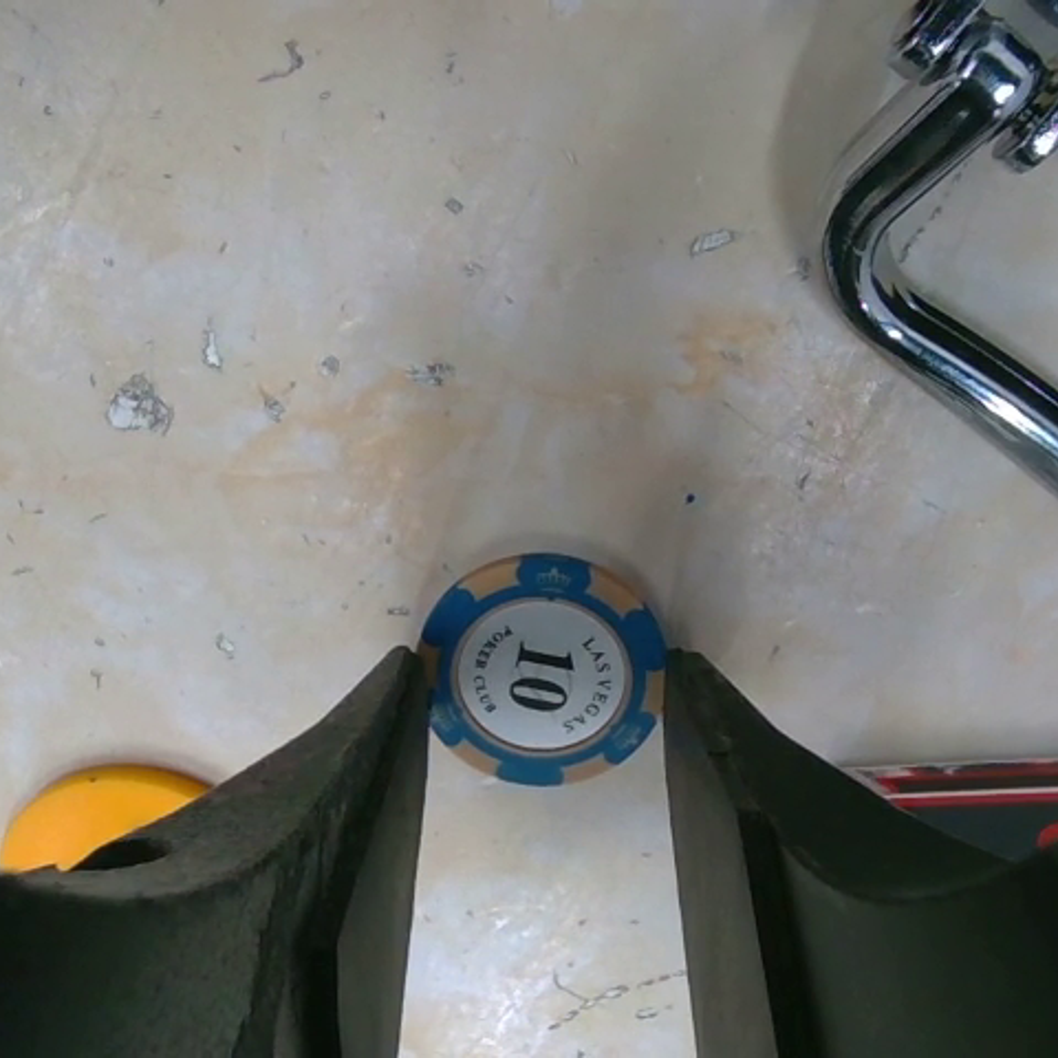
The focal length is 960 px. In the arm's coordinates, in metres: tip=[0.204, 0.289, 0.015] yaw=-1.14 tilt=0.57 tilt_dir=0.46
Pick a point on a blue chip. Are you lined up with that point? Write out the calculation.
Blue chip: at (538, 640)
Going straight down, the gripper lands at: (557, 666)
Offset right in the image ~ -0.003 m
Offset up in the image ~ 0.006 m
Image right, in the arm's axes = (cos(yaw), sin(yaw)) = (cos(-1.14), sin(-1.14)) = (0.418, -0.909)
Image up, in the arm's axes = (-sin(yaw), cos(yaw)) = (0.909, 0.418)
Move = offset right * image right + offset up * image up = -0.003 * (0.418, -0.909) + 0.006 * (0.909, 0.418) = (0.004, 0.005) m
Target = tip + move = (0.204, 0.289) + (0.004, 0.005) = (0.208, 0.294) m
Distance to move = sqrt(0.004**2 + 0.005**2) = 0.006 m
Lined up (within 0.02 m)? 0.006 < 0.02, so yes
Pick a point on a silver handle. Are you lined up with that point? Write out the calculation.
Silver handle: at (975, 109)
Going straight down, the gripper lands at: (557, 666)
Offset right in the image ~ 0.042 m
Offset up in the image ~ 0.077 m
Image right, in the arm's axes = (cos(yaw), sin(yaw)) = (cos(-1.14), sin(-1.14)) = (0.418, -0.909)
Image up, in the arm's axes = (-sin(yaw), cos(yaw)) = (0.909, 0.418)
Move = offset right * image right + offset up * image up = 0.042 * (0.418, -0.909) + 0.077 * (0.909, 0.418) = (0.088, -0.006) m
Target = tip + move = (0.204, 0.289) + (0.088, -0.006) = (0.292, 0.283) m
Distance to move = sqrt(0.088**2 + (-0.006)**2) = 0.088 m
Lined up (within 0.02 m)? 0.088 >= 0.02, so no
